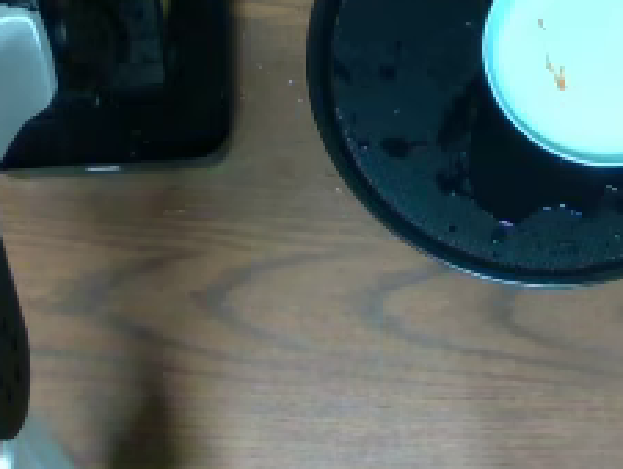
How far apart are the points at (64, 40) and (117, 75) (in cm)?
16.7
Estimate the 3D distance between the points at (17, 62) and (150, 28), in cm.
22.2
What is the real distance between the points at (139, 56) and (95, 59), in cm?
5.1
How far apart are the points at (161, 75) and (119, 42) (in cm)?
3.6
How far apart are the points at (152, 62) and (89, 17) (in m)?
0.066
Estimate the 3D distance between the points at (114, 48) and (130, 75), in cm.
2.8
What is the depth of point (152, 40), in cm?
85.8
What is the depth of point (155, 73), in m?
0.858
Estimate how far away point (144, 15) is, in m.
0.858
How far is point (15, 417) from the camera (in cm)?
50.7
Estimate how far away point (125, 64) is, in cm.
86.0
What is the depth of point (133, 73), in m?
0.859
